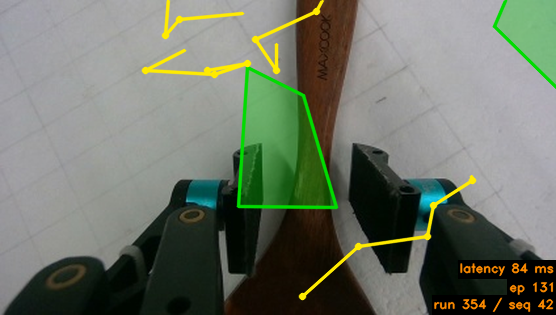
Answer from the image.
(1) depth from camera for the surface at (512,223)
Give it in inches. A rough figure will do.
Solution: 4 in
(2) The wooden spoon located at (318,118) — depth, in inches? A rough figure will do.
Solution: 4 in
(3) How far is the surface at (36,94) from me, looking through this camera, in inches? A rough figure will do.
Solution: 5 in
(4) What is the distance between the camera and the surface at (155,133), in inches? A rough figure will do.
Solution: 5 in
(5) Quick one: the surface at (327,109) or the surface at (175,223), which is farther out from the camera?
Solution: the surface at (327,109)
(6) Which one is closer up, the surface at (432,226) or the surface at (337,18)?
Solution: the surface at (432,226)
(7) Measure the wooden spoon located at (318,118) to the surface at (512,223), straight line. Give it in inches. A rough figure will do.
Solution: 3 in
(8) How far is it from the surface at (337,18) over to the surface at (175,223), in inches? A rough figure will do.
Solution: 3 in
